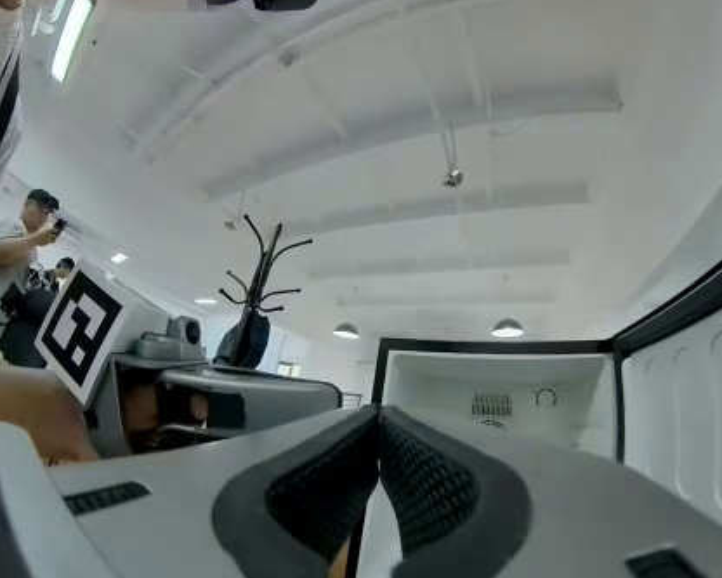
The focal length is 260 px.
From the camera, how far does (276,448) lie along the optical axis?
70 millimetres

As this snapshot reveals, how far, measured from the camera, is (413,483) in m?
0.079

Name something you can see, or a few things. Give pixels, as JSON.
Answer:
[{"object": "coat stand", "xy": [252, 290]}, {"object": "person", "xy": [9, 262]}]

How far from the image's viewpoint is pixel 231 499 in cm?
4.7

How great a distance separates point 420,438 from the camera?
7.8 centimetres
